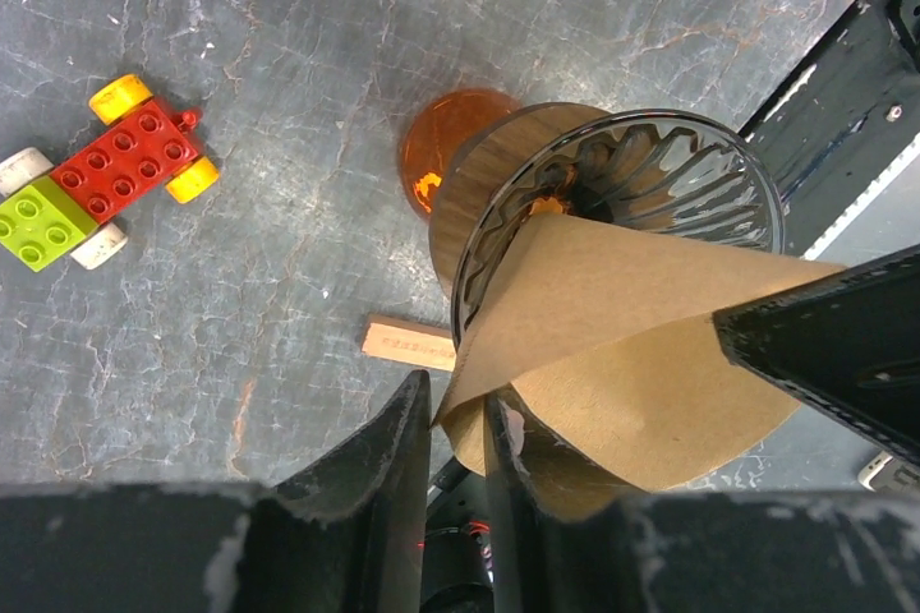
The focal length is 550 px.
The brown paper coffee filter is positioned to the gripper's right.
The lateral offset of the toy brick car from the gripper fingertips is 7.5 inches to the left.
